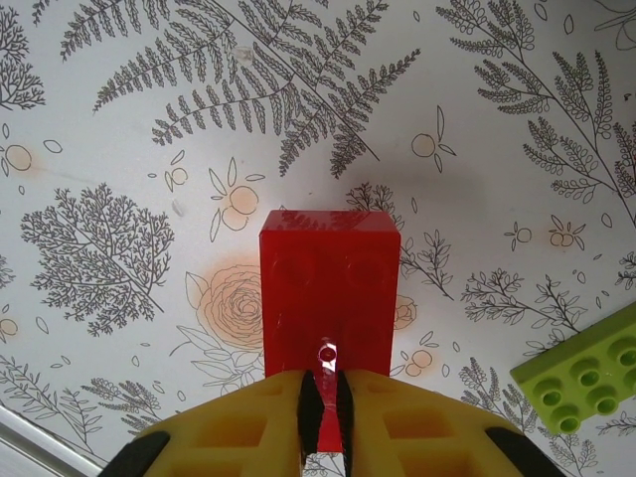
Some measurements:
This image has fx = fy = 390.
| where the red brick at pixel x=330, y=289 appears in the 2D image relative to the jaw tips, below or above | above |
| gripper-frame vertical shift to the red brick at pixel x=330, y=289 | 0.8 inches up |
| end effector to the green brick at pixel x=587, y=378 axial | 1.7 inches |
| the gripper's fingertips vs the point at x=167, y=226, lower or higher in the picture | lower |
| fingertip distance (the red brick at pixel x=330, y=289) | 0.9 inches |
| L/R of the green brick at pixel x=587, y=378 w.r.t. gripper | right |
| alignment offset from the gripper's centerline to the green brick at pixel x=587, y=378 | 4.1 inches to the right; 1.7 inches down |
